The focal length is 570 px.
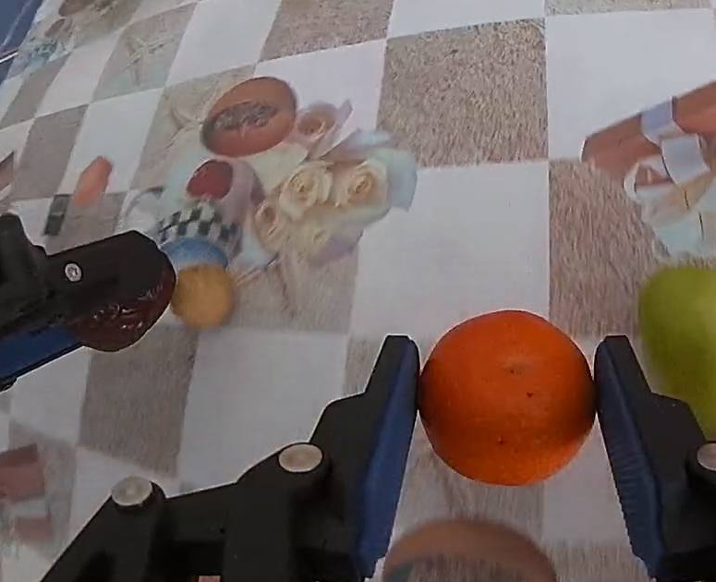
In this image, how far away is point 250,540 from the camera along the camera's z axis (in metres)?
0.066

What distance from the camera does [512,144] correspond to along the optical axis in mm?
184

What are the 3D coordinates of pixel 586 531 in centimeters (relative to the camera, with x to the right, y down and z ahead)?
(6.0, 7.0, 14.1)

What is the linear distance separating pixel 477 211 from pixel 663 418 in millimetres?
115

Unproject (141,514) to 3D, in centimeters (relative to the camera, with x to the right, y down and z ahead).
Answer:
(-3.2, 3.2, 7.3)

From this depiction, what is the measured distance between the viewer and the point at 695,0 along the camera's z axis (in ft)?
0.540

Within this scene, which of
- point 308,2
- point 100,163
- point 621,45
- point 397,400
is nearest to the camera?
point 397,400

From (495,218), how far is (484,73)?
0.059 meters

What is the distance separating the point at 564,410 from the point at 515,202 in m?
0.093

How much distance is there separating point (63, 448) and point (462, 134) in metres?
0.224

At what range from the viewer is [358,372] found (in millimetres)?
185

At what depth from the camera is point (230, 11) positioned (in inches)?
10.83

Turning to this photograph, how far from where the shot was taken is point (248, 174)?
23.1 cm

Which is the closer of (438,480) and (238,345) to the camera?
(438,480)

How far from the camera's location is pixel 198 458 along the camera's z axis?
20.1 centimetres

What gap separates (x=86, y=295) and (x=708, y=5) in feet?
0.770

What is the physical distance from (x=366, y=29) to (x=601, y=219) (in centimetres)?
13.3

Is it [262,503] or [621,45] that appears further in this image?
[621,45]

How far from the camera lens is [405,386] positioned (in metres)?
0.105

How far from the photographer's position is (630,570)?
13.3cm

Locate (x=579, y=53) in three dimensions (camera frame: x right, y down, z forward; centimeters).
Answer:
(7.8, -8.6, 18.0)

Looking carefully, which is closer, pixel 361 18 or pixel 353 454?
pixel 353 454

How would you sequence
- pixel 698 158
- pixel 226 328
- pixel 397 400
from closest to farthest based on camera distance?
pixel 397 400
pixel 698 158
pixel 226 328
